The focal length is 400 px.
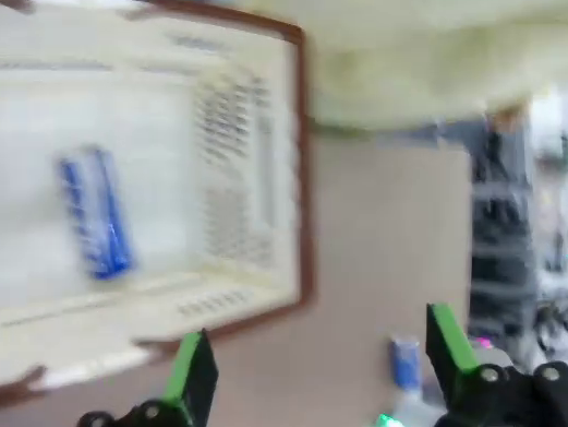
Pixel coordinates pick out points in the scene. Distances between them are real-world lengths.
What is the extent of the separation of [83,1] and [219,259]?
29.6 cm

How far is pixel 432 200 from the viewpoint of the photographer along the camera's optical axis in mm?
997

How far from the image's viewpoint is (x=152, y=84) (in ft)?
1.432

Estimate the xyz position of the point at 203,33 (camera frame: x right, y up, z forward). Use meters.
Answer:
(-0.068, 0.148, 0.300)

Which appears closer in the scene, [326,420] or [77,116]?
[77,116]

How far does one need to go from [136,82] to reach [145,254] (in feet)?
0.660

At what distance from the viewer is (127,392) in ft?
1.326

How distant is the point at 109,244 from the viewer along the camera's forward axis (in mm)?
385

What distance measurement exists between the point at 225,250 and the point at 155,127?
0.169 metres

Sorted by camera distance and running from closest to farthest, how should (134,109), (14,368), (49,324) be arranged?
1. (14,368)
2. (49,324)
3. (134,109)

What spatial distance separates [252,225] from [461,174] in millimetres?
965

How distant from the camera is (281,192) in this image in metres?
0.338

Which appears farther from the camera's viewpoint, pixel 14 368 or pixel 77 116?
pixel 77 116

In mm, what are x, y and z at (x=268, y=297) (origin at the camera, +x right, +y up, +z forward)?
(-14, -74, 342)

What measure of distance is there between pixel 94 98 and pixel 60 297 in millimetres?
217

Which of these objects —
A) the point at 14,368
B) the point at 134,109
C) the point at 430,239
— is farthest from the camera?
the point at 430,239

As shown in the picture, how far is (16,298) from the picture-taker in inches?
13.14

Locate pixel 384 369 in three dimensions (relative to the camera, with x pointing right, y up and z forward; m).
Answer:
(0.230, -0.362, 0.849)

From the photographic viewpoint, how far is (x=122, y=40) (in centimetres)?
29.9

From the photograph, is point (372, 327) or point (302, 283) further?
point (372, 327)

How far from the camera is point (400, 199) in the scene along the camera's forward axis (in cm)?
89.0

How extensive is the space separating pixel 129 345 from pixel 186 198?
23.9 cm

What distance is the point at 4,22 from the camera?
20.6 centimetres
